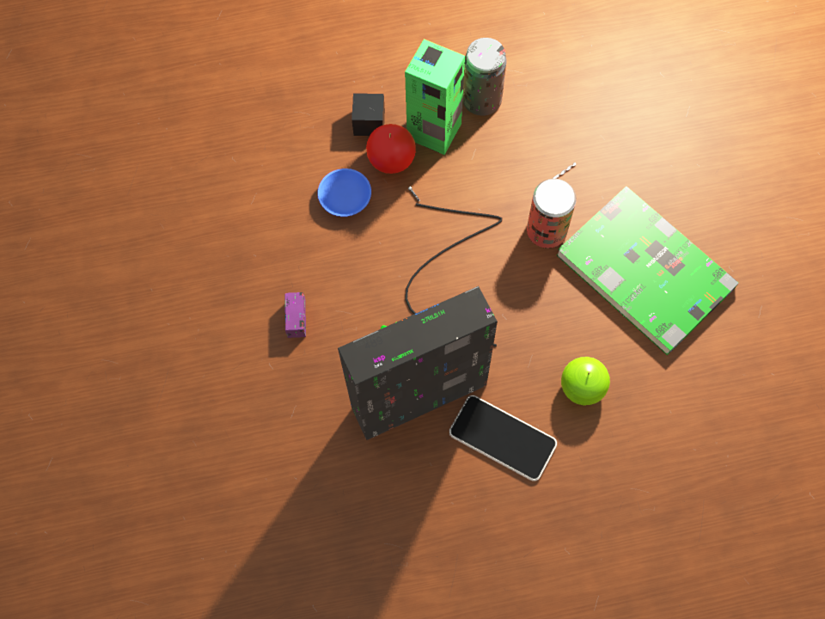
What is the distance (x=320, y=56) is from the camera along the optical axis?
74.57 inches

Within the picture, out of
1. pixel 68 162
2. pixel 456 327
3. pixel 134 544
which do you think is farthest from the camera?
pixel 68 162

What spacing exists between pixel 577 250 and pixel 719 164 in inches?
11.83

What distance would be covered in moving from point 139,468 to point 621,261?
31.89 inches

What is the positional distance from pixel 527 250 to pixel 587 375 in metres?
0.254

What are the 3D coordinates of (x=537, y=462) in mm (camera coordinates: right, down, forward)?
(187, 228, 1620)

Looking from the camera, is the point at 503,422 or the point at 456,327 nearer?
the point at 456,327

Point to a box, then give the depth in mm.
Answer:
[419, 362], 1418 mm

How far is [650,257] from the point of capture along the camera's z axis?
5.648ft

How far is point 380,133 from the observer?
175.4 centimetres

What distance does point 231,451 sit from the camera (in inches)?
64.57

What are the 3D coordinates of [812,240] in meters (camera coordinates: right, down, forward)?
(0.647, -0.112, 1.755)

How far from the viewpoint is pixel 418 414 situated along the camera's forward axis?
5.402 feet

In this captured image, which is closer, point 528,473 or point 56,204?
point 528,473

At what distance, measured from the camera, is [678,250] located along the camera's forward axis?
5.660 feet

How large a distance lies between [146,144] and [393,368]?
27.91 inches

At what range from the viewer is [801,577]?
1.562 metres

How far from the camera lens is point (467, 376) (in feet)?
5.183
